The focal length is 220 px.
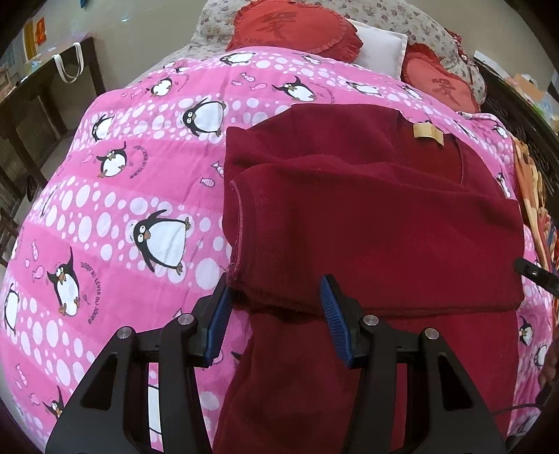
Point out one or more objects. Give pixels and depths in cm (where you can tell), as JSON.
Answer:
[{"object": "dark table", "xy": [36, 87]}, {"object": "pink penguin quilt", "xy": [115, 195], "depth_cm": 15.9}, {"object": "tan neck label", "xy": [428, 134], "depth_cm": 17.5}, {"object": "white pillow", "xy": [380, 48]}, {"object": "dark red knit garment", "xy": [377, 223], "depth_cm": 14.6}]

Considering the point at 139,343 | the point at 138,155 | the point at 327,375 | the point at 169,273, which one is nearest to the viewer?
the point at 139,343

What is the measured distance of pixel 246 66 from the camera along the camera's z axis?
22.6 cm

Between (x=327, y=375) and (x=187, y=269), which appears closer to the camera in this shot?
(x=327, y=375)

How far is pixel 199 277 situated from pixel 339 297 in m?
0.101

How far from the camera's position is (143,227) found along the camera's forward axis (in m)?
0.155

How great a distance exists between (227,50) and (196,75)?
1.650 ft

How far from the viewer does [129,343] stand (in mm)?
59

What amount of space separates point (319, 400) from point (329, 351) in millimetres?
35

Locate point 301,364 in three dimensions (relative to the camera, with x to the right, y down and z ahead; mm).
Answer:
(15, 81, 110)

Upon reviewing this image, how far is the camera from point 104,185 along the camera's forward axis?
15.9 centimetres

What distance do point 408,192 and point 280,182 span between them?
0.115m

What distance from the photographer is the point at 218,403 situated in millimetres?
104

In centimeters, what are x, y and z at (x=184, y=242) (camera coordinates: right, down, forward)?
(-7.2, 1.1, 15.8)

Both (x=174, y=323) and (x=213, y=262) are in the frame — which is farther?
(x=213, y=262)

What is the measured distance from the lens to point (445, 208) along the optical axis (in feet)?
0.527

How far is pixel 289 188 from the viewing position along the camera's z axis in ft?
0.448

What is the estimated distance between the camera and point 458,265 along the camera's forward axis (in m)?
0.139
